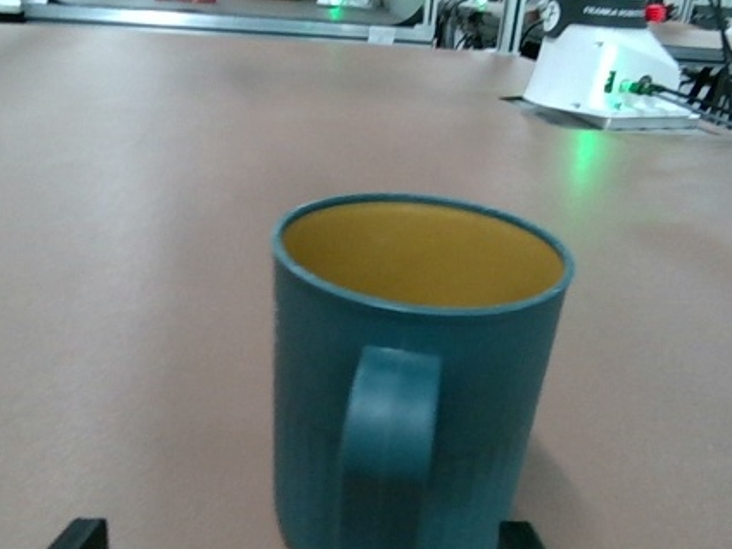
Q: Locate the cup and estimate the distance from the camera (centimetres).
A: (415, 378), 14.2 cm
Q: Pick the nearer of the spot at pixel (365, 239) and the spot at pixel (416, 356).
A: Of the spot at pixel (365, 239) and the spot at pixel (416, 356), the camera is closer to the spot at pixel (416, 356).
